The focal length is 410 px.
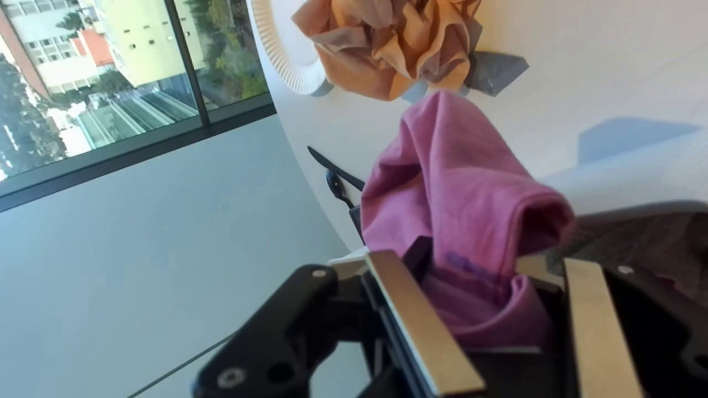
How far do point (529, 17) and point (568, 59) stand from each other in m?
0.046

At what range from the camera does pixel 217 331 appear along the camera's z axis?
1008 millimetres

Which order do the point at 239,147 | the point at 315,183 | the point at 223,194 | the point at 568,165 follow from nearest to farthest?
the point at 568,165 → the point at 315,183 → the point at 223,194 → the point at 239,147

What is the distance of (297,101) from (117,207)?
0.990m

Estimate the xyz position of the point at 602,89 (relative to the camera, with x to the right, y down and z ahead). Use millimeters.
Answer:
(182, -83, 301)

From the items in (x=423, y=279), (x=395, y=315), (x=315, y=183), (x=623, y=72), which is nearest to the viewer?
(x=395, y=315)

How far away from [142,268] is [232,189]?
0.405 m

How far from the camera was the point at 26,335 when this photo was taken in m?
1.002

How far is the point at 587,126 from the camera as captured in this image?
321 mm

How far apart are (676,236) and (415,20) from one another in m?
0.265

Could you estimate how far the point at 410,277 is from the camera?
113 mm

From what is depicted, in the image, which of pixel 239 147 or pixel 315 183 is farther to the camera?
pixel 239 147

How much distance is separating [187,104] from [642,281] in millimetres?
2112

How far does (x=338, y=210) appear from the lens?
2.439 feet

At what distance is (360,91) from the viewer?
1.454 ft

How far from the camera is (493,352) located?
0.300 feet

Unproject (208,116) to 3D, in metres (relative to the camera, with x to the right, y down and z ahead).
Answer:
(-0.678, -0.390, 1.861)

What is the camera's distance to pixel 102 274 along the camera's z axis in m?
1.147

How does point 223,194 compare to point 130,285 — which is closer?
point 130,285

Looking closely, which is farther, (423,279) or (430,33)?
(430,33)

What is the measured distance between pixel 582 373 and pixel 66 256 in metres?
1.446

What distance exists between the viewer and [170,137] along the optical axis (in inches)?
67.67

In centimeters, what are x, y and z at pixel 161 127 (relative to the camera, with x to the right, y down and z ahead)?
(-85.4, -32.3, 178.4)
